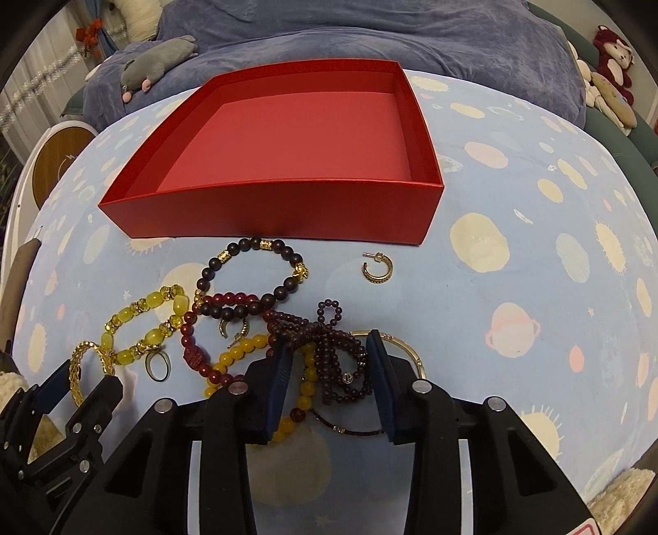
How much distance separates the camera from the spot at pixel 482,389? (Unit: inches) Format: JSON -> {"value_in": 4.3}
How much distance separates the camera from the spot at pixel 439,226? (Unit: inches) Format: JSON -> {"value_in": 6.2}
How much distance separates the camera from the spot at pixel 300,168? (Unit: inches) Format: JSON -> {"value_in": 7.4}
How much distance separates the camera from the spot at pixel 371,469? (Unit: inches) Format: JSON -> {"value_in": 3.8}
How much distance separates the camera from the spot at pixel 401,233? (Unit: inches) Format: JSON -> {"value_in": 5.5}
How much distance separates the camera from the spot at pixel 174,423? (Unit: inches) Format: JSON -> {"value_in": 2.3}
